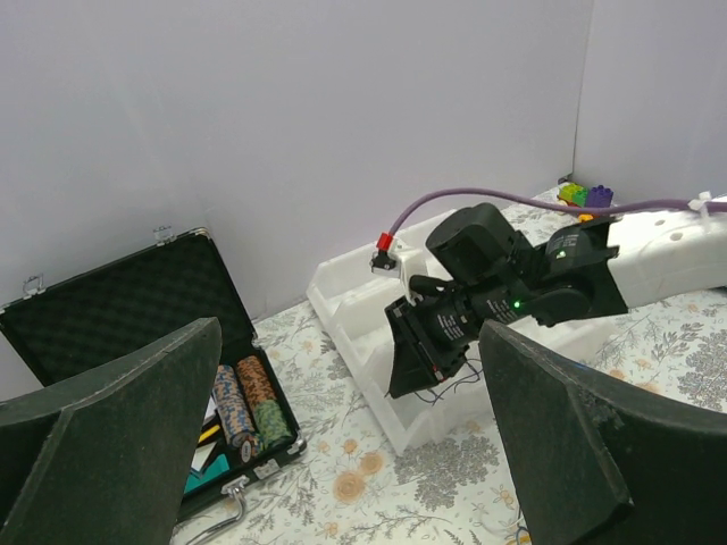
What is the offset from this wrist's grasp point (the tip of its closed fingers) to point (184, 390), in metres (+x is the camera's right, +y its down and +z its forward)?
(-0.044, 0.012, -0.031)

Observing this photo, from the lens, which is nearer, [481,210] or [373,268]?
[481,210]

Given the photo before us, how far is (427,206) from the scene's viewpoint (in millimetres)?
884

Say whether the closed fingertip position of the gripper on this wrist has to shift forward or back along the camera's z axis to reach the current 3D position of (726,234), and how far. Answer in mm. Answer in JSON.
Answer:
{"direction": "forward", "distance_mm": 154}

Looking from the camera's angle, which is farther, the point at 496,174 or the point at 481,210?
the point at 496,174

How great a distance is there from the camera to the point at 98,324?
64.2 centimetres

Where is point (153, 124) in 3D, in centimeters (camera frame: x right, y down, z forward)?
(-27.4, -20.8, 60.3)

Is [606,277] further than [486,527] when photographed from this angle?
No

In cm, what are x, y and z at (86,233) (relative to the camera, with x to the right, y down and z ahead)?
(-38.3, -6.2, 63.2)

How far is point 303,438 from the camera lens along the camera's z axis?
590mm

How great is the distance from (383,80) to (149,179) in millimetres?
392

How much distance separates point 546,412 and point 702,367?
65.4cm

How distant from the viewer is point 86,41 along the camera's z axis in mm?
528

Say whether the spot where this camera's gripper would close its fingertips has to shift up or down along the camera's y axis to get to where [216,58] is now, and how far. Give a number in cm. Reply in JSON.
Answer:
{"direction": "up", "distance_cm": 31.3}

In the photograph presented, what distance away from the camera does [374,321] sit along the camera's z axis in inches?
29.14

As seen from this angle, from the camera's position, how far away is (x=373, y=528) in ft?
1.69

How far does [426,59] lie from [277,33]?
0.25 m

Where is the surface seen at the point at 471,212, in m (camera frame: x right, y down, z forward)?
(0.106, -0.057, 0.401)

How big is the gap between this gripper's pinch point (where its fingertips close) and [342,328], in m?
0.57

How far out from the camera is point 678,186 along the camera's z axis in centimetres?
81.3

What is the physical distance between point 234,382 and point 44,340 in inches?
10.59

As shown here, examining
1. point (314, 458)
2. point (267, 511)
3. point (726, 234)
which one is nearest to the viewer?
point (726, 234)

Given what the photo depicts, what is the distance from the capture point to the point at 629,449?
2.73 inches

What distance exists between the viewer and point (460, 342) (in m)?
0.46

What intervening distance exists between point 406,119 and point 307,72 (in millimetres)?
197

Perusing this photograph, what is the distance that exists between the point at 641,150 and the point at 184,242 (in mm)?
848

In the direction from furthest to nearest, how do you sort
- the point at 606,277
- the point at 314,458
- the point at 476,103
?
the point at 476,103 → the point at 314,458 → the point at 606,277
